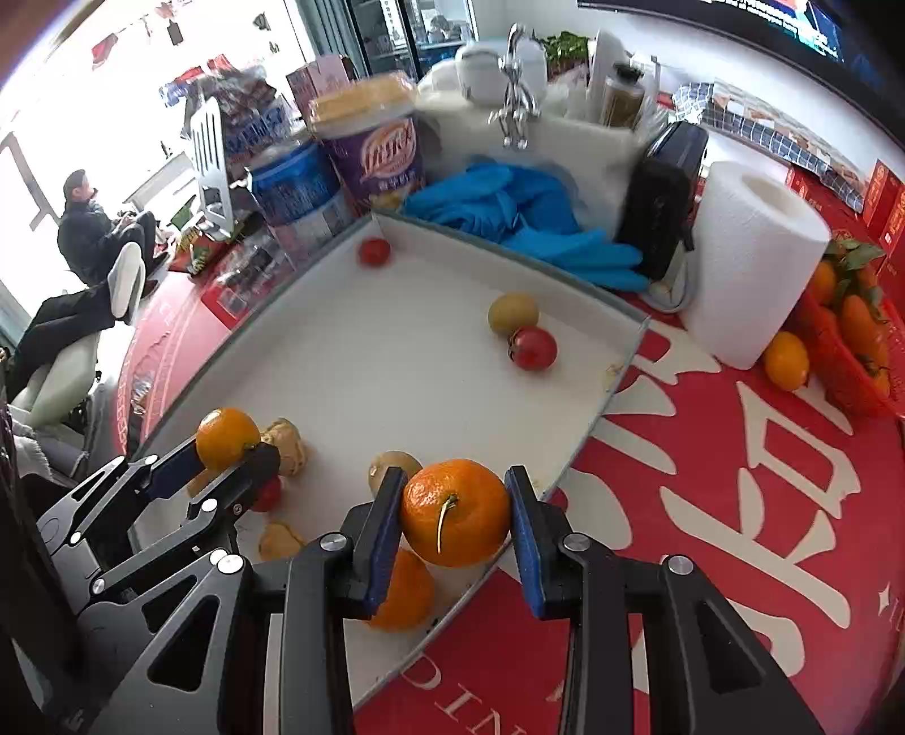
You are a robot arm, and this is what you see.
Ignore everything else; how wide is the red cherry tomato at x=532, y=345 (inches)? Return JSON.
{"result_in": 1.0}
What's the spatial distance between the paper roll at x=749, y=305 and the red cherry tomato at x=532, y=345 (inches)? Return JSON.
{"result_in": 4.9}
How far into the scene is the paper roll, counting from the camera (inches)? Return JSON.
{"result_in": 5.2}
